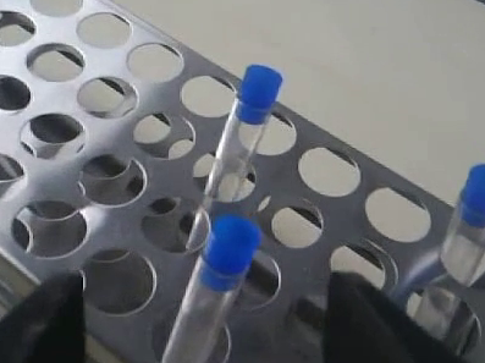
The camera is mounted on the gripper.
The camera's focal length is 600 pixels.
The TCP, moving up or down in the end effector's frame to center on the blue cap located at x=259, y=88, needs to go 0.027 m up.
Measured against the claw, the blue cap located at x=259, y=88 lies right.
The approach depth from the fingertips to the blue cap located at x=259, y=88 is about 0.074 m.
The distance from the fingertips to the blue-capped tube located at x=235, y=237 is 0.025 m.
